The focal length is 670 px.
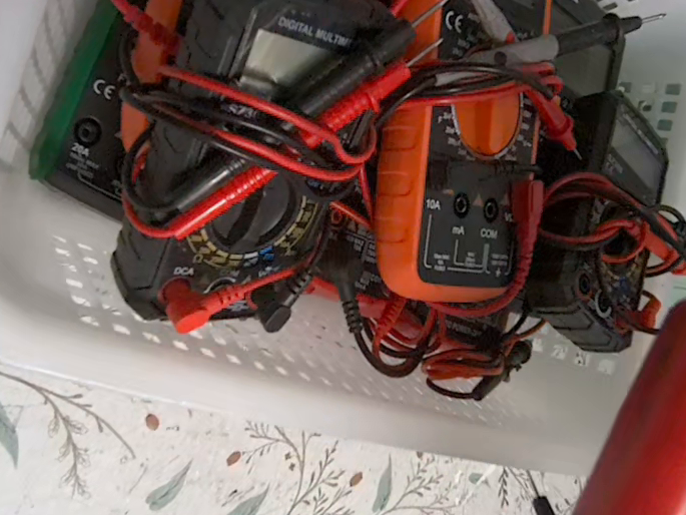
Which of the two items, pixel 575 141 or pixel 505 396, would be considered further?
pixel 505 396

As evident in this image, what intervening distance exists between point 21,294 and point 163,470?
0.518 ft

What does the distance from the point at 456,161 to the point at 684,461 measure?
0.460 feet

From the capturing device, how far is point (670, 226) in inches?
12.82

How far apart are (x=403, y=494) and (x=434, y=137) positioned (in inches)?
9.21

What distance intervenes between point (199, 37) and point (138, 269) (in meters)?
0.074

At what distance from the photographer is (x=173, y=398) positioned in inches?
8.32

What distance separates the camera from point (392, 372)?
12.01 inches

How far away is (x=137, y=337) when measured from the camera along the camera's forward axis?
21.8 centimetres

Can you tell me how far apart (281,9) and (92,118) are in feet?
0.345

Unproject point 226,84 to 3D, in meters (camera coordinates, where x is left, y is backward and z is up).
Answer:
(0.034, -0.195, 0.048)

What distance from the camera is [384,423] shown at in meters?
0.263

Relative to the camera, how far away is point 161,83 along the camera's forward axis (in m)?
0.211

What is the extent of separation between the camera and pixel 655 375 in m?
0.182

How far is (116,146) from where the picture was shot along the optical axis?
264 millimetres

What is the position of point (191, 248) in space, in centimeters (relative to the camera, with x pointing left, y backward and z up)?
(5.0, -22.3, 0.3)

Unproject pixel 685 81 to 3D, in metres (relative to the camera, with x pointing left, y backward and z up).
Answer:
(-0.197, -0.378, 0.095)

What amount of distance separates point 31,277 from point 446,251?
15.6cm

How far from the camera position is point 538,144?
315 mm
